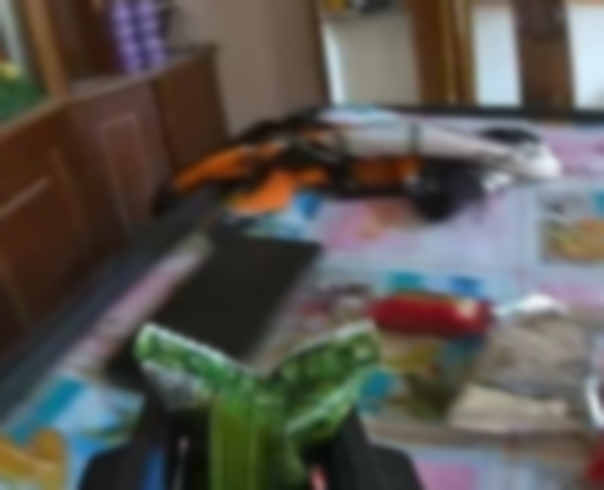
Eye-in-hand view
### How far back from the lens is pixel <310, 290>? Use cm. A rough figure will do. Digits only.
36

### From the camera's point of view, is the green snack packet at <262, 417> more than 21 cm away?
No.

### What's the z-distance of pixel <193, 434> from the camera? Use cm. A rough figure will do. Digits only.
10

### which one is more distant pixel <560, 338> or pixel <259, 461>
pixel <560, 338>

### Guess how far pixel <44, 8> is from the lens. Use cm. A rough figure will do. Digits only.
118

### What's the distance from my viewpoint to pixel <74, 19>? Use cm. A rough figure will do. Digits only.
142

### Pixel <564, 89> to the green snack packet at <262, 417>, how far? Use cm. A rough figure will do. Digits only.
114

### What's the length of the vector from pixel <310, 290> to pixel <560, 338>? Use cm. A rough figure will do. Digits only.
16

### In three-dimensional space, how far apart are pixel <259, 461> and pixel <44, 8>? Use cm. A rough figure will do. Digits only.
138

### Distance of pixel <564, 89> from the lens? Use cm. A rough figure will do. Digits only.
104

